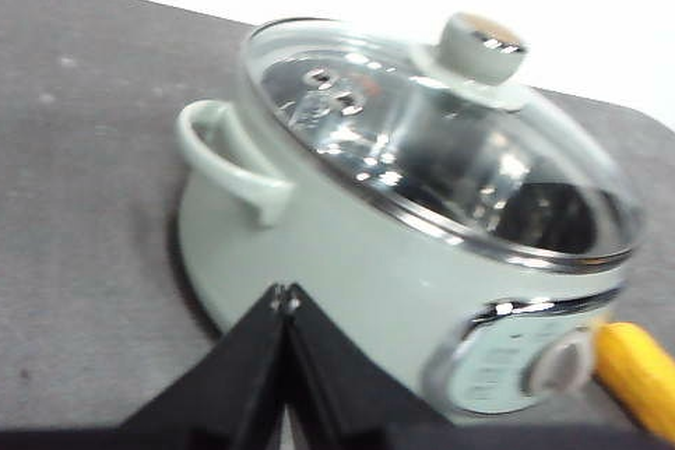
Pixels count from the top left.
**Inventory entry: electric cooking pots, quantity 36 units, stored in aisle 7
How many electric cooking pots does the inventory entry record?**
36 units

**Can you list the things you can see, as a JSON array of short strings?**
["pale green electric cooker", "clear lid with a knob", "yellow elongated object", "grey tabletop", "dark gripper"]

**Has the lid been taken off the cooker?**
No, it's still on.

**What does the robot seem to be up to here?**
The gripper seems to be moving near a lidded electric cooker, though the exact task isn't clear.

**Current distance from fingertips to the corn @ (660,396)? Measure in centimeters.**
About 38.7 centimeters straight-line.

